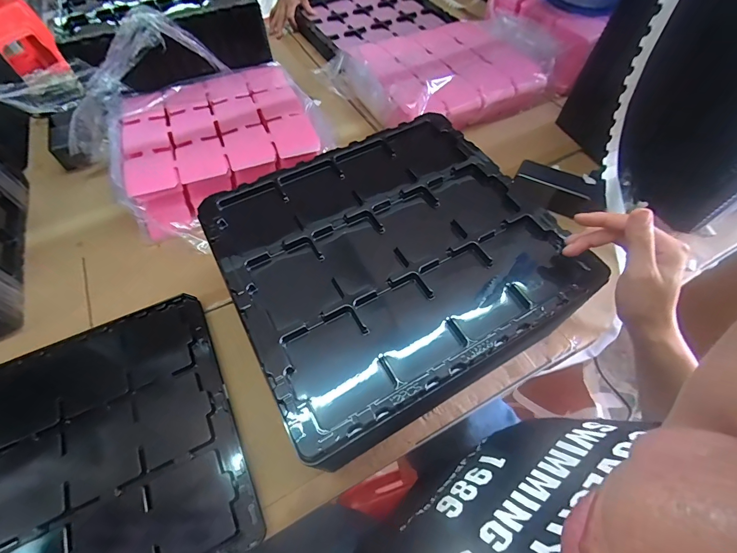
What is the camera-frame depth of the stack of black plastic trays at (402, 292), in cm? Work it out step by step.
Opposite edges: (274, 401), (605, 263)
Real size parallel to the image plane ≈ 43.1 cm
Size in the image = sqrt((605 - 274)^2 + (401 - 263)^2) = 359 px
Focal length ≈ 360 px
Distance = focal length * real size / size in the image = 360 * 43.1 / 359 = 43.2 cm
